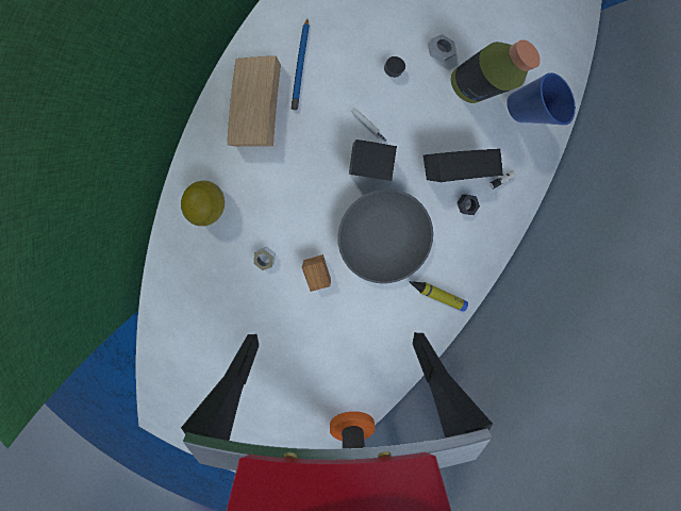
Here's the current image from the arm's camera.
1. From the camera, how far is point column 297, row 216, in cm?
33.0 centimetres
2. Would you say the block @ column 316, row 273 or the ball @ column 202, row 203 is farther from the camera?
the block
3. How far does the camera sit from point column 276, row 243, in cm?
34.1 centimetres
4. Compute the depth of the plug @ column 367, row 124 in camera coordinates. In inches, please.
11.4 inches
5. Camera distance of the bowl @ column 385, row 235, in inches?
13.3 inches
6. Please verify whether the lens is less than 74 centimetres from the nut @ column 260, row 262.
yep
